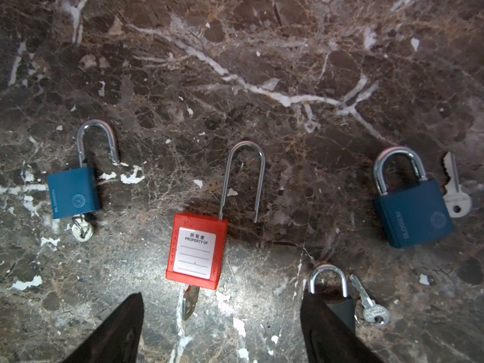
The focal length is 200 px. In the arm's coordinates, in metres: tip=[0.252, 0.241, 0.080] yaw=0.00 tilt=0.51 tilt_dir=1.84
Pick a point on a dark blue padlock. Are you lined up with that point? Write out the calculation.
Dark blue padlock: pixel (415, 213)
Where the gripper would land: (230, 258)
Offset right in the image: about 0.122 m
Offset up in the image: about 0.036 m
Image right, in the arm's axes = (cos(yaw), sin(yaw)) = (cos(0.00), sin(0.00)) = (1.000, 0.000)
Image up, in the arm's axes = (-sin(yaw), cos(yaw)) = (0.000, 1.000)
Move = offset right * image right + offset up * image up = 0.122 * (1.000, 0.000) + 0.036 * (0.000, 1.000) = (0.122, 0.036) m
New position = tip + move = (0.252, 0.241) + (0.122, 0.036) = (0.374, 0.277) m
Length of the move = sqrt(0.122^2 + 0.036^2) = 0.127 m
Lined up (within 0.02 m)? 0.127 >= 0.02, so no
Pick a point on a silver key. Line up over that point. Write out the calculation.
Silver key: pixel (82, 230)
Where the gripper would land: (230, 258)
Offset right in the image: about -0.124 m
Offset up in the image: about 0.020 m
Image right, in the arm's axes = (cos(yaw), sin(yaw)) = (cos(0.00), sin(0.00)) = (1.000, 0.000)
Image up, in the arm's axes = (-sin(yaw), cos(yaw)) = (0.000, 1.000)
Move = offset right * image right + offset up * image up = -0.124 * (1.000, 0.000) + 0.020 * (0.000, 1.000) = (-0.124, 0.020) m
New position = tip + move = (0.252, 0.241) + (-0.124, 0.020) = (0.128, 0.261) m
Length of the move = sqrt((-0.124)^2 + 0.020^2) = 0.126 m
Lined up before the move (within 0.02 m)? 0.126 >= 0.02, so no
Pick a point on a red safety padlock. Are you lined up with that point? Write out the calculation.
Red safety padlock: pixel (197, 248)
Where the gripper would land: (230, 258)
Offset right in the image: about -0.022 m
Offset up in the image: about 0.012 m
Image right, in the arm's axes = (cos(yaw), sin(yaw)) = (cos(0.00), sin(0.00)) = (1.000, 0.000)
Image up, in the arm's axes = (-sin(yaw), cos(yaw)) = (0.000, 1.000)
Move = offset right * image right + offset up * image up = -0.022 * (1.000, 0.000) + 0.012 * (0.000, 1.000) = (-0.022, 0.012) m
New position = tip + move = (0.252, 0.241) + (-0.022, 0.012) = (0.230, 0.253) m
Length of the move = sqrt((-0.022)^2 + 0.012^2) = 0.025 m
Lined up (within 0.02 m)? 0.025 >= 0.02, so no
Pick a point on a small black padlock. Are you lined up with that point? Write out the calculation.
Small black padlock: pixel (344, 312)
Where the gripper would land: (230, 258)
Offset right in the image: about 0.079 m
Offset up in the image: about -0.028 m
Image right, in the arm's axes = (cos(yaw), sin(yaw)) = (cos(0.00), sin(0.00)) = (1.000, 0.000)
Image up, in the arm's axes = (-sin(yaw), cos(yaw)) = (0.000, 1.000)
Move = offset right * image right + offset up * image up = 0.079 * (1.000, 0.000) + (-0.028) * (0.000, 1.000) = (0.079, -0.028) m
New position = tip + move = (0.252, 0.241) + (0.079, -0.028) = (0.331, 0.213) m
Length of the move = sqrt(0.079^2 + (-0.028)^2) = 0.084 m
Lined up (within 0.02 m)? 0.084 >= 0.02, so no
